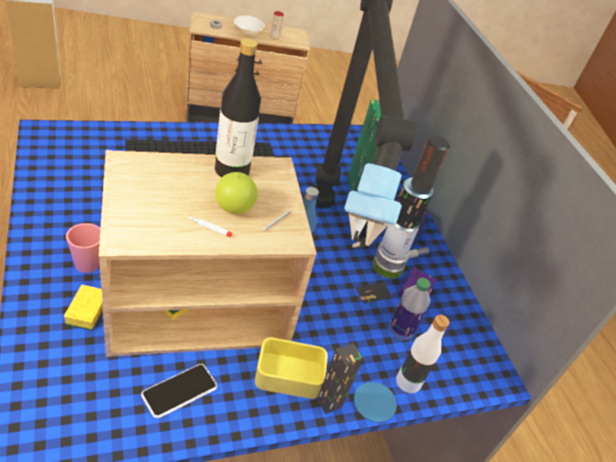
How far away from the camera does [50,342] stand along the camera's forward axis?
4.292ft

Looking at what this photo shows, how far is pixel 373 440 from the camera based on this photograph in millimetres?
2231

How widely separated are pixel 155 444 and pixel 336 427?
367mm

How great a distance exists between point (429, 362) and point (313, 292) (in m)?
0.369

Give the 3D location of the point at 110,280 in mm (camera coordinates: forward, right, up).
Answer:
(1249, -397, -99)

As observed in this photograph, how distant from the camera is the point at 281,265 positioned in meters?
1.364

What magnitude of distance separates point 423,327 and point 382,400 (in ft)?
0.832

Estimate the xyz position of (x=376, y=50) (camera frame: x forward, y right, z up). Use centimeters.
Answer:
(124.5, 14.0, 36.9)

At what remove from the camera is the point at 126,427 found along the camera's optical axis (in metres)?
1.205

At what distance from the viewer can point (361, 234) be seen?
1.673m

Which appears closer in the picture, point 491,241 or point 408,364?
point 408,364

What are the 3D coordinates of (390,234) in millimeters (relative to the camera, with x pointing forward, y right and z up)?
(1537, 208, -8)

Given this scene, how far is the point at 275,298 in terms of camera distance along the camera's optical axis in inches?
50.92

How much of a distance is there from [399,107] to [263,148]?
816 mm

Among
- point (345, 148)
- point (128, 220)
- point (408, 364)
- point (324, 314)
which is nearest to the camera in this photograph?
point (128, 220)

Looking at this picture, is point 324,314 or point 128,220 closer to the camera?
point 128,220

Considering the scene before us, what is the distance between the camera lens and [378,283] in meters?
1.601

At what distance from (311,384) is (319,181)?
630 mm

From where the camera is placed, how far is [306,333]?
4.742 feet

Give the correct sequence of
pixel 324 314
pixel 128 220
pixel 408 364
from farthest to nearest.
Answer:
pixel 324 314
pixel 408 364
pixel 128 220

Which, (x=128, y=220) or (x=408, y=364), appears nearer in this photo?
(x=128, y=220)

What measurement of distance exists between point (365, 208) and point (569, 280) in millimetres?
507

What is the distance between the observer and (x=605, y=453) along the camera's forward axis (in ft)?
7.771
